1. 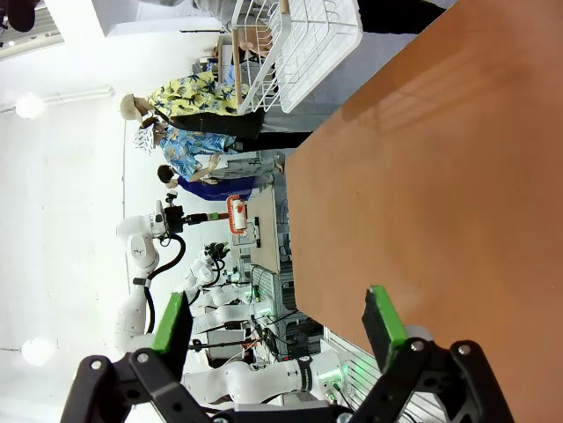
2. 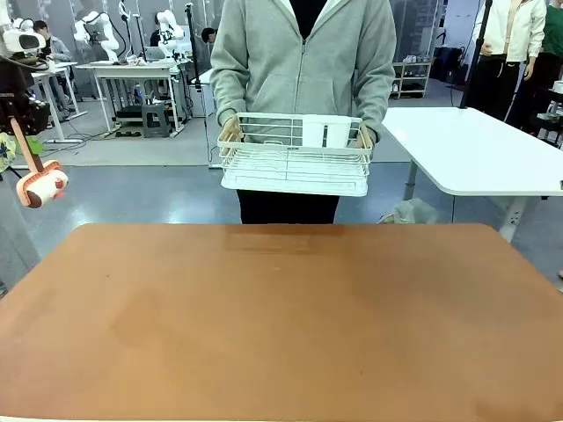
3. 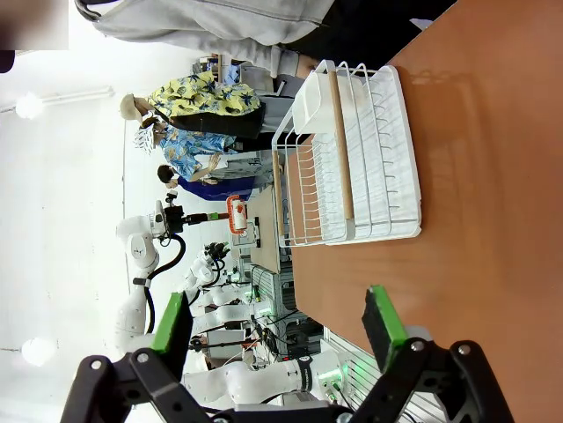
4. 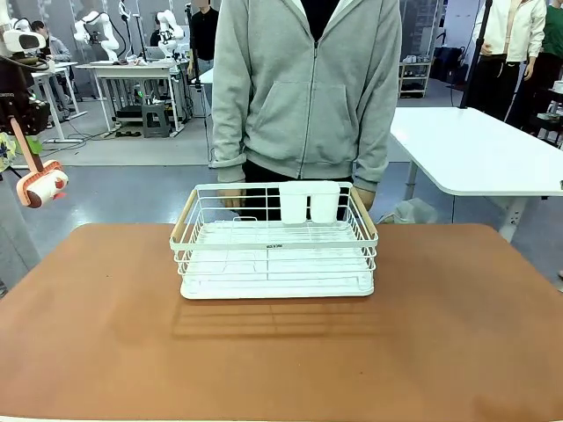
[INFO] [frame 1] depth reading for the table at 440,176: 0.5 m
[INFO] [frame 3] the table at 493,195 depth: 0.4 m
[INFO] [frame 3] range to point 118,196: 3.2 m
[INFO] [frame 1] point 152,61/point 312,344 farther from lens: point 152,61
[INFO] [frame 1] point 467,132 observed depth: 0.4 m
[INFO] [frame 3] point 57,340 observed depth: 2.8 m
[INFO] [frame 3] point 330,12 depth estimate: 0.7 m
